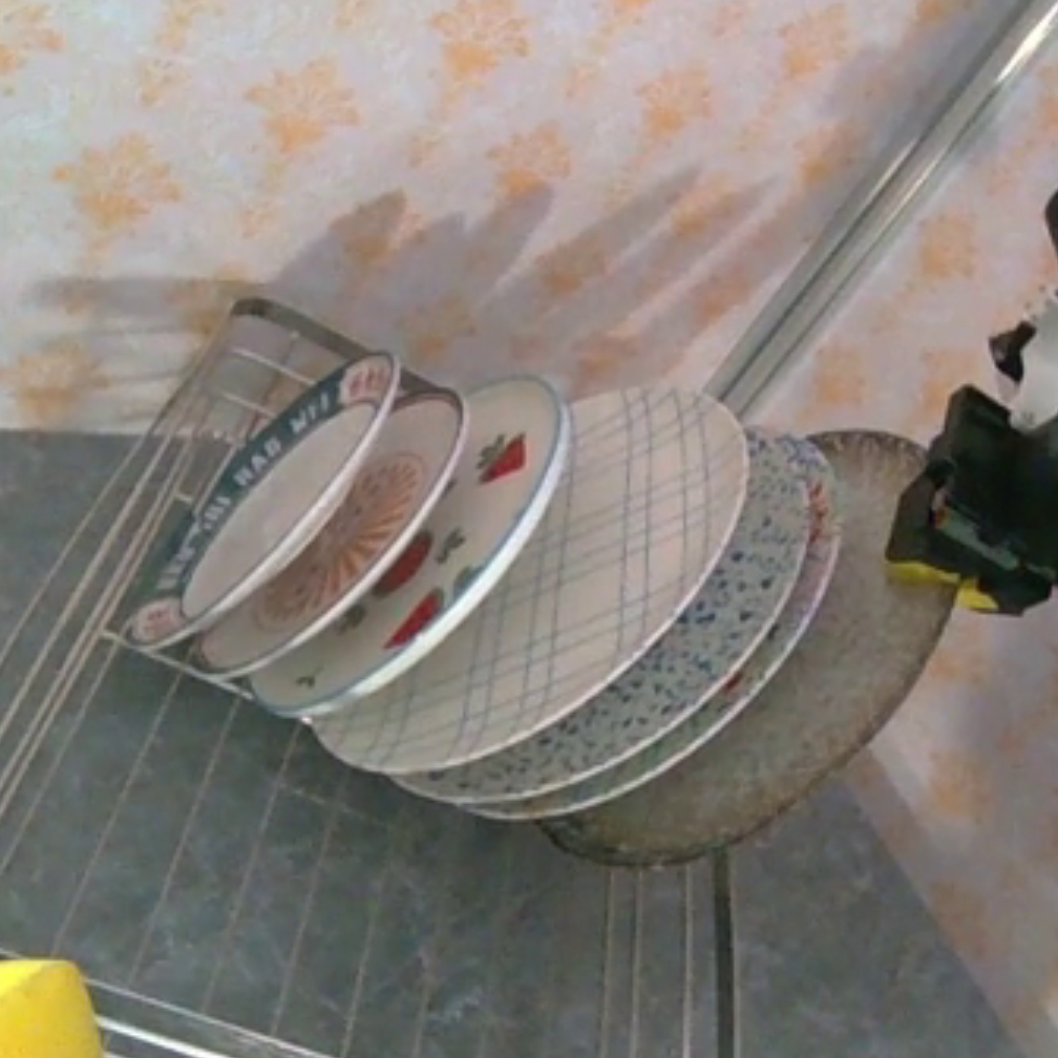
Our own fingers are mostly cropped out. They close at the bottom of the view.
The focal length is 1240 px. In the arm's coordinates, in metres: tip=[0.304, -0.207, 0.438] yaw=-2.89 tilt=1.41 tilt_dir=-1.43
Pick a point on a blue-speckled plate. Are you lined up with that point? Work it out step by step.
Blue-speckled plate: pixel (747, 587)
Where the gripper would land if lowered straight down: below the picture
Offset right in the picture: about 0.154 m
Offset up in the picture: about 0.369 m
Picture right, in the arm's axes = (cos(yaw), sin(yaw)) = (cos(-2.89), sin(-2.89)) = (-0.969, -0.249)
Picture up, in the arm's axes = (-sin(yaw), cos(yaw)) = (0.249, -0.969)
Move = offset right * picture right + offset up * picture up = 0.154 * (-0.969, -0.249) + 0.369 * (0.249, -0.969) = (-0.057, -0.396) m
New position = tip + move = (0.304, -0.207) + (-0.057, -0.396) = (0.247, -0.603) m
Distance to move = sqrt((-0.057)^2 + (-0.396)^2) = 0.400 m
Lined up (within 0.02 m)? 0.400 >= 0.02, so no
